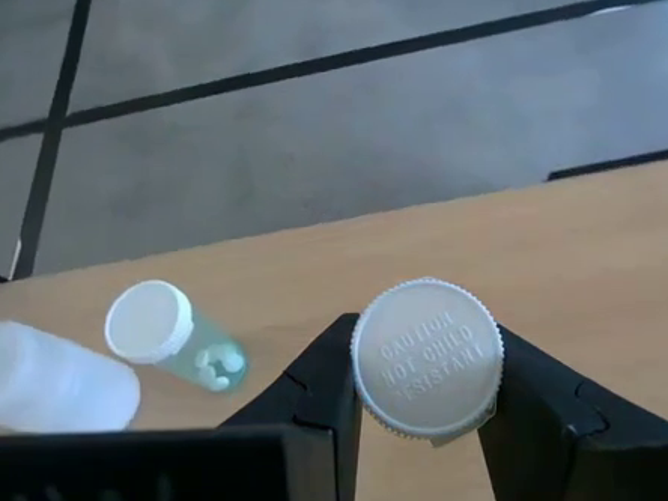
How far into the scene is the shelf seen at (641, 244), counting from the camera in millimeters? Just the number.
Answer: 207
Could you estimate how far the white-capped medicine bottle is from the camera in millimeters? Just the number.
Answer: 84
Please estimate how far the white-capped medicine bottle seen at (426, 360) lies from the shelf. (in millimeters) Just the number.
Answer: 164
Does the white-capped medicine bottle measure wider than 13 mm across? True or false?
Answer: true
